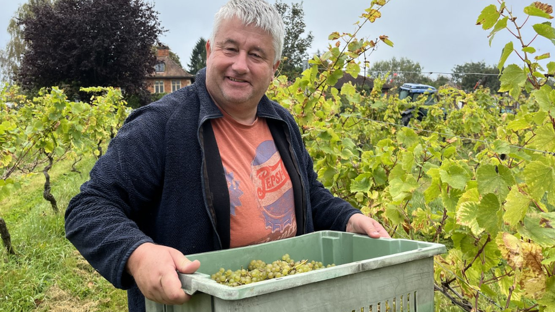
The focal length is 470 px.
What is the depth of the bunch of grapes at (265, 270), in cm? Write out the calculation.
Edge pixels: (211, 278), (334, 264)
True span ≈ 31.9 cm
Span in the image = √((334 − 211)² + (278 − 264)²) = 124 px
Depth = focal length × true span ÷ span in the image = 470 × 31.9 ÷ 124 = 120.9 cm
